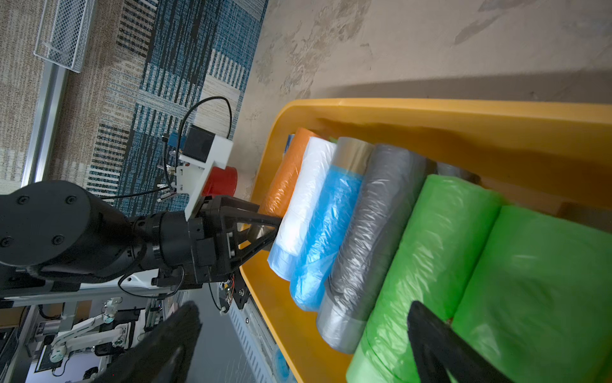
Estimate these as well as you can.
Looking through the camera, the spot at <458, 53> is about 21.1 cm away.
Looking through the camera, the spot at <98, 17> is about 50.0 cm away.
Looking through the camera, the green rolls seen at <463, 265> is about 11.9 cm away.
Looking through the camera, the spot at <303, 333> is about 23.6 cm away.
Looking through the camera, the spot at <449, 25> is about 22.2 cm away.
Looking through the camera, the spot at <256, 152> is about 52.5 cm away.
